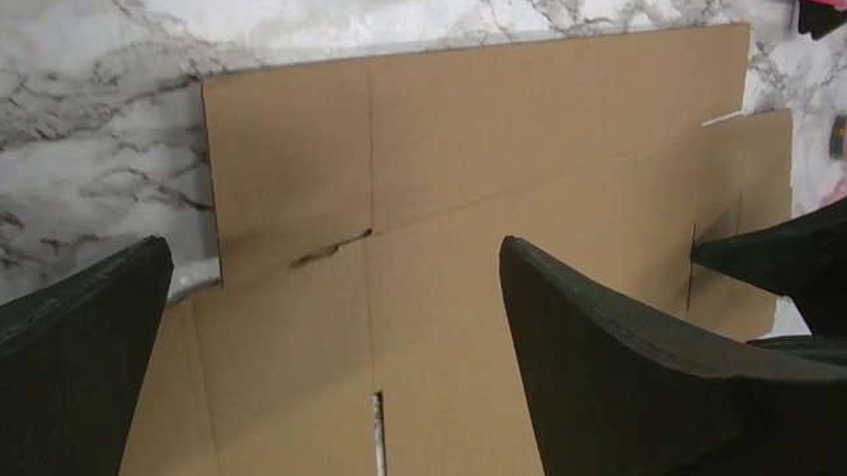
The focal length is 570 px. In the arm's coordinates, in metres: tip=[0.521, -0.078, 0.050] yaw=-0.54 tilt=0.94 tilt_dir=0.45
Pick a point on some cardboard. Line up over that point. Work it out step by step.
Cardboard: pixel (393, 158)
Spot straight below the gripper: (277, 229)
Error right in the picture ≈ 0.045 m
Error up in the picture ≈ 0.019 m
Picture right, in the arm's axes = (cos(yaw), sin(yaw)) = (cos(-0.54), sin(-0.54)) = (0.858, -0.514)
Picture up, in the arm's axes = (-sin(yaw), cos(yaw)) = (0.514, 0.858)
Move = error right × picture right + error up × picture up = 0.045 × (0.858, -0.514) + 0.019 × (0.514, 0.858) = (0.048, -0.007) m
Target = tip + move = (0.521, -0.078) + (0.048, -0.007) = (0.569, -0.085) m
Length of the move = √(0.048² + (-0.007)²) = 0.049 m
Lined up already (within 0.02 m)? 0.049 ≥ 0.02, so no
